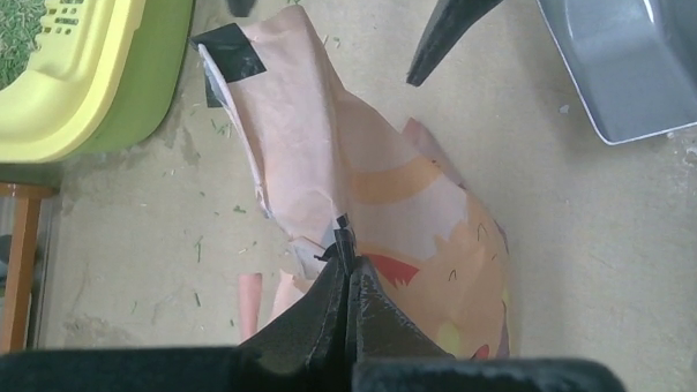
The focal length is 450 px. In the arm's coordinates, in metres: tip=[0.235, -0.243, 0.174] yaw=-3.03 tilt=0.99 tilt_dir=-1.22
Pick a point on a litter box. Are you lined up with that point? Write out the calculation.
Litter box: at (94, 90)
Spot straight below the gripper: (439, 256)
Offset right in the picture ≈ -0.190 m
Offset up in the picture ≈ 0.100 m
Picture right, in the arm's axes = (cos(yaw), sin(yaw)) = (cos(-3.03), sin(-3.03)) = (-0.994, -0.111)
Picture up, in the arm's axes = (-sin(yaw), cos(yaw)) = (0.111, -0.994)
Move = offset right · picture right + offset up · picture up = -0.190 · (-0.994, -0.111) + 0.100 · (0.111, -0.994) = (0.200, -0.078) m
New position = tip + move = (0.235, -0.243) + (0.200, -0.078) = (0.435, -0.321) m
Length of the move = √(0.200² + (-0.078)²) = 0.215 m
Lined up (within 0.02 m)? 0.215 ≥ 0.02, so no
